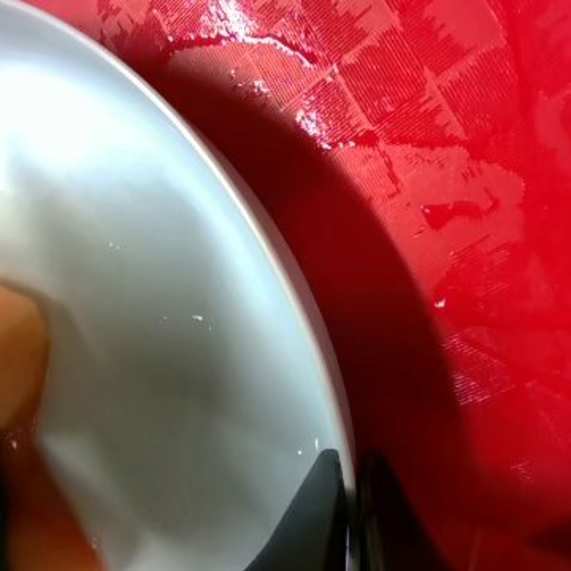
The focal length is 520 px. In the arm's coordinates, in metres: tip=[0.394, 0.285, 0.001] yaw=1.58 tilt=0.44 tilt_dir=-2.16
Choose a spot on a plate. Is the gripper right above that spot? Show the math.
Plate: pixel (37, 181)
Going straight down, the gripper lands at: (360, 459)
Offset right in the image ≈ -0.079 m
Offset up in the image ≈ 0.053 m
Image right, in the arm's axes = (cos(yaw), sin(yaw)) = (cos(1.58), sin(1.58)) = (-0.009, 1.000)
Image up, in the arm's axes = (-sin(yaw), cos(yaw)) = (-1.000, -0.009)
Move = offset right × image right + offset up × image up = -0.079 × (-0.009, 1.000) + 0.053 × (-1.000, -0.009) = (-0.052, -0.079) m
Goal = tip + move = (0.394, 0.285) + (-0.052, -0.079) = (0.342, 0.206) m
Distance to move = √((-0.052)² + (-0.079)²) = 0.095 m
Lined up (within 0.02 m)? 0.095 ≥ 0.02, so no
